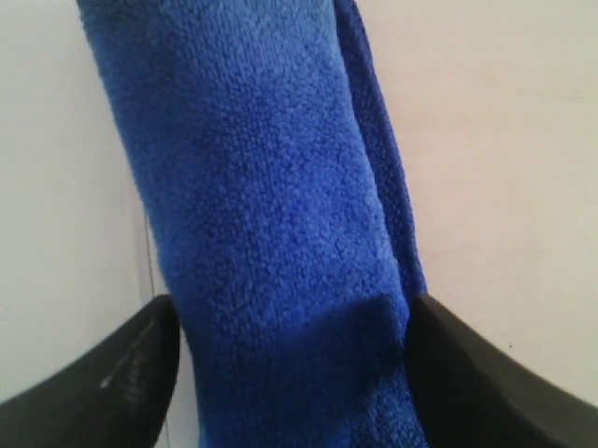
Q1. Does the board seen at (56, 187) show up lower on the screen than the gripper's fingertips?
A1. No.

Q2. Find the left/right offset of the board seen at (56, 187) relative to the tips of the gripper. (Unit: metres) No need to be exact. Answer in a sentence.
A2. The side offset from the fingertips to the board seen at (56, 187) works out to 0.07 m to the left.

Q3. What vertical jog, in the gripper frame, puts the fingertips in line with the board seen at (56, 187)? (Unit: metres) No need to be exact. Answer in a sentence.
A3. The up/down offset of the board seen at (56, 187) from the tool axis, in the tool frame, is 0.03 m up.

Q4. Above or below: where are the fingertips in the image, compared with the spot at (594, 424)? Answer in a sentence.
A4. The fingertips appear above the spot at (594, 424) in the image.

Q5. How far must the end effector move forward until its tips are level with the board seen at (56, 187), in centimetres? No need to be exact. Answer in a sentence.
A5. Ignoring sideways offset, the board seen at (56, 187) is ahead of the fingertips along the gripper's axis by 4 cm.

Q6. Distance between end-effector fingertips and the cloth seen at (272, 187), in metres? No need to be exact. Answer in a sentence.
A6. Measured at the fingertips, my distance to the cloth seen at (272, 187) is 0.04 m.

